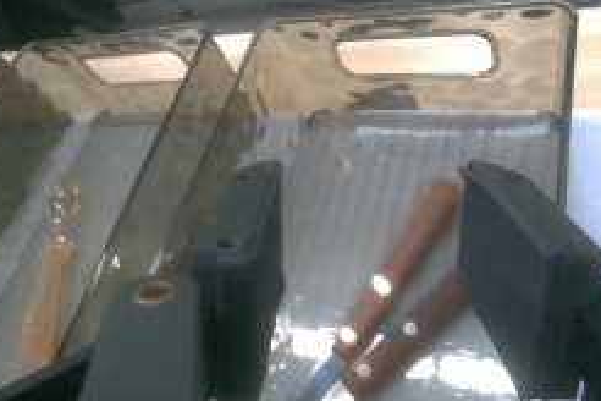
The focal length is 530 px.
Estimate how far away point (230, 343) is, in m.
0.073
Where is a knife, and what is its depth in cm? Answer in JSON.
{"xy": [365, 375], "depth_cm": 24.0}
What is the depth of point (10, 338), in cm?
32.1
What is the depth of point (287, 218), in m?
0.303
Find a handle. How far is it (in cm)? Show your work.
Position in the image: (438, 206)
Endpoints: (340, 355), (452, 183)
Apparent size = sqrt((452 - 340)^2 + (355 - 183)^2) = 205 px
Real size: about 10.2 cm
Distance = focal length * real size / apparent size = 530 * 10.2 / 205 = 26.4 cm
